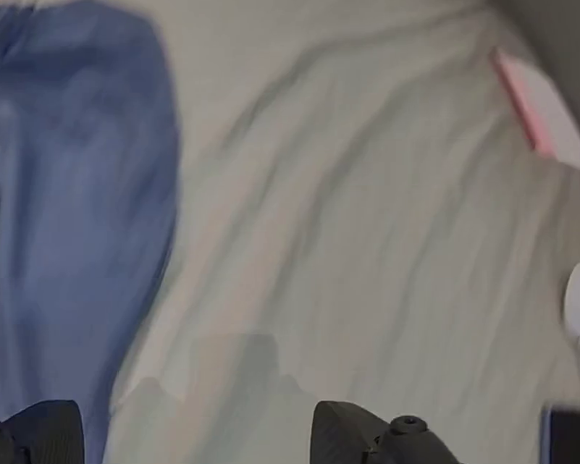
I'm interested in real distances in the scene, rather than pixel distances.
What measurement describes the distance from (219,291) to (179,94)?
7.18 inches

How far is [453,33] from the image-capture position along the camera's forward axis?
0.579m

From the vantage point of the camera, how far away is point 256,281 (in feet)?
0.887

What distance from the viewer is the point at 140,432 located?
0.202 m

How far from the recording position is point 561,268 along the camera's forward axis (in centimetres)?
38.0

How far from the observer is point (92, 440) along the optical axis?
0.619 ft

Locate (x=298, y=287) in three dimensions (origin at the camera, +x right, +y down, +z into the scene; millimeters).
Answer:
(6, 37, 279)

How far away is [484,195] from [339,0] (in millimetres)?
329

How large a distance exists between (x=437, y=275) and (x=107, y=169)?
0.268 m

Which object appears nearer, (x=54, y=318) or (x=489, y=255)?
(x=54, y=318)

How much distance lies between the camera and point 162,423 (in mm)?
209

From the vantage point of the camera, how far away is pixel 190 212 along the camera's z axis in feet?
0.923

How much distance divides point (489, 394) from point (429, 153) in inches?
8.96

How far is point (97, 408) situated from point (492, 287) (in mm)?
319

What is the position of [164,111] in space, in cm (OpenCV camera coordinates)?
(-10.1, -10.0, 31.9)

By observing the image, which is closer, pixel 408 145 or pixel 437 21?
pixel 408 145

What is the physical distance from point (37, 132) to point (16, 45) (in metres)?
0.113

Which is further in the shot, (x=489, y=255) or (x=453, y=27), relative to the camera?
(x=453, y=27)

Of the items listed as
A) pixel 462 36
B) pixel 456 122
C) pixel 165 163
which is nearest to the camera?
pixel 165 163

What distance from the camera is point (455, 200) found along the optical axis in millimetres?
371

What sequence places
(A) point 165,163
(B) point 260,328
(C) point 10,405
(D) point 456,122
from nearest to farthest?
(C) point 10,405, (B) point 260,328, (A) point 165,163, (D) point 456,122

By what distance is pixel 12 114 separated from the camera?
26.9 cm

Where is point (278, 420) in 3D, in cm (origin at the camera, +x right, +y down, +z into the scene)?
(-0.3, 11.3, 23.1)
